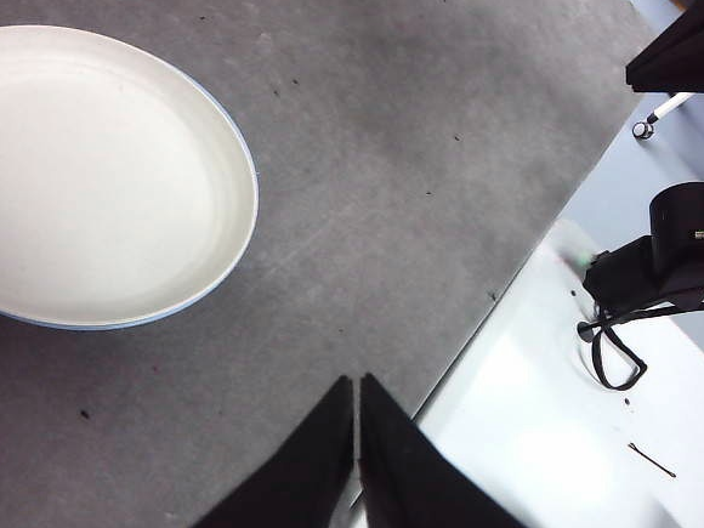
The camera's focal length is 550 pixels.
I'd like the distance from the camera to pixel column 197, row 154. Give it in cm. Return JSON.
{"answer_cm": 32.9}
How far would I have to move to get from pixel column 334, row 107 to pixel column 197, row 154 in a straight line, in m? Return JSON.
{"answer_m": 0.175}
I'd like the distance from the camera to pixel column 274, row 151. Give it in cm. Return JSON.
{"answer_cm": 42.5}
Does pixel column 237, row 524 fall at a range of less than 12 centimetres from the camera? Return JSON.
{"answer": true}
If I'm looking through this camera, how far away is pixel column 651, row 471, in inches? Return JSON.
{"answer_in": 18.7}
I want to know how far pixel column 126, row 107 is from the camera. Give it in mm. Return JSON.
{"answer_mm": 327}
